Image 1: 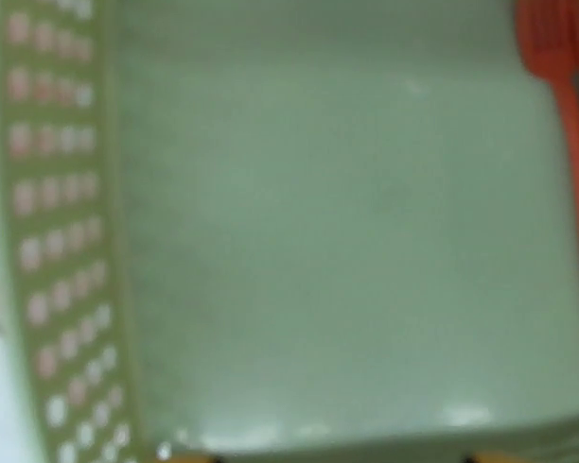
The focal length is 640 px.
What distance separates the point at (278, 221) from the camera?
~22.3 cm.

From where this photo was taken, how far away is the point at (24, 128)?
~16.3 cm.

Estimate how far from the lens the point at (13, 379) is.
~16.0 cm.

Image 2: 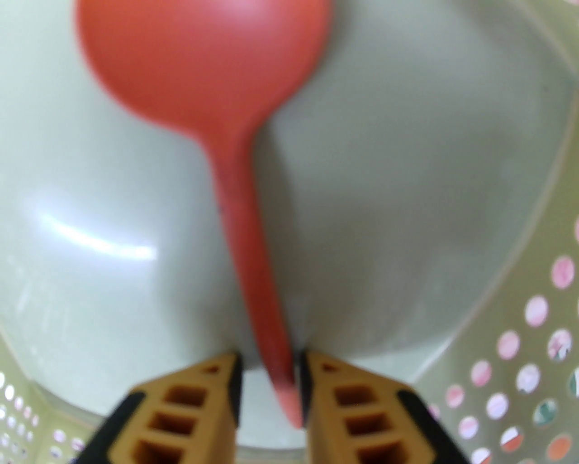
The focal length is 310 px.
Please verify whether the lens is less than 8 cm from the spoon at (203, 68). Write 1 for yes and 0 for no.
1

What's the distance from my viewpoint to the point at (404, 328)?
~8.4 cm.

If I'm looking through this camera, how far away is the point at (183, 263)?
~6.8 cm.

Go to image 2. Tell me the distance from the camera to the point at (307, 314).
~7.7 cm.

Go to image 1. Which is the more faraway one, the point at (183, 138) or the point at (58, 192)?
The point at (183, 138).

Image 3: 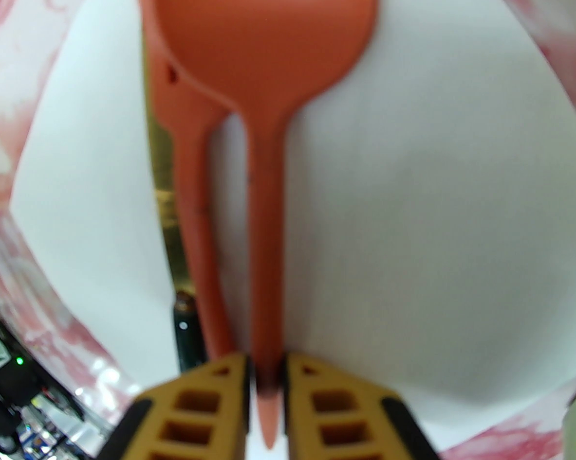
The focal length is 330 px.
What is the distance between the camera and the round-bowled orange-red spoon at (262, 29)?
~5.0 cm.

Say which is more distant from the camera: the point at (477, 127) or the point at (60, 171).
The point at (60, 171).

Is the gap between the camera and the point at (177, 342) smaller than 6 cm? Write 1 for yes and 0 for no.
0

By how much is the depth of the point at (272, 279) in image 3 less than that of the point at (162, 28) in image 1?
14.0 cm.

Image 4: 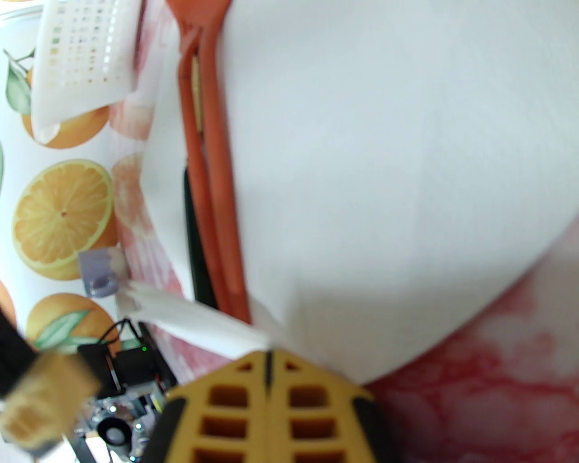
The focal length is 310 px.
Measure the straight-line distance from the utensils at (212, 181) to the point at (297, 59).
~5.2 cm.

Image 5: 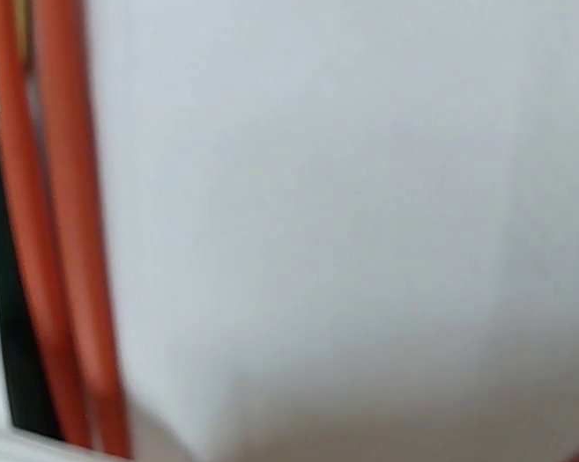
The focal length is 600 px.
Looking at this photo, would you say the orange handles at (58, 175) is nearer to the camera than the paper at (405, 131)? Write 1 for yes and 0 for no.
0

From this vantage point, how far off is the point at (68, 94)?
~9.0 cm.

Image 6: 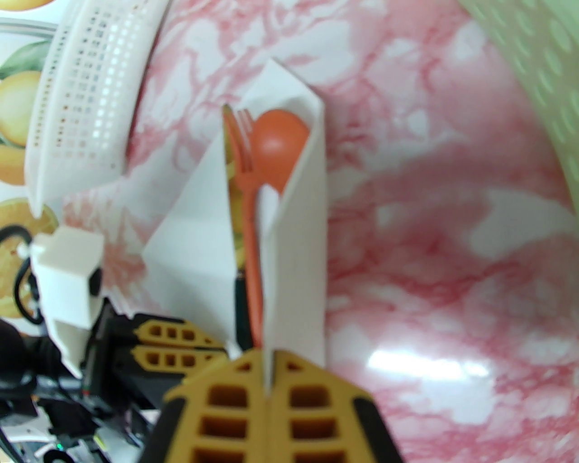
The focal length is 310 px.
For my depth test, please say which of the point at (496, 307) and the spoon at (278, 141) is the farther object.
The spoon at (278, 141).

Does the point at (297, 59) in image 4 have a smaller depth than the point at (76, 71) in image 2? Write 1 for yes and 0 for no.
0

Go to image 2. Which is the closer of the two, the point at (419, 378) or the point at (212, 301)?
The point at (212, 301).

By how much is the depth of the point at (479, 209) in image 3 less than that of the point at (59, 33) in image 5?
3.0 cm.

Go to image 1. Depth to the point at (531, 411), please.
~23.3 cm.

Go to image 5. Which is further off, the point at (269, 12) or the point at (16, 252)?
The point at (16, 252).

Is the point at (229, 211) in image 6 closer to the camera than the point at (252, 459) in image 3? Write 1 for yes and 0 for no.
0

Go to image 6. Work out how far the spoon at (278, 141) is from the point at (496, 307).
~13.0 cm.

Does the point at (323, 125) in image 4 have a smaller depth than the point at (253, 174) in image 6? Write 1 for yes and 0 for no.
1

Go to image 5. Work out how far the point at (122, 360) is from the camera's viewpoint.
~9.7 cm.

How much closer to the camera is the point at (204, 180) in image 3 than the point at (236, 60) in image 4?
2.3 cm.

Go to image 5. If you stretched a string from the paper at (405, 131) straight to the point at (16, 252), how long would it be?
~7.9 cm.

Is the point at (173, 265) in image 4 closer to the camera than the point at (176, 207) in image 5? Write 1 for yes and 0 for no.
0

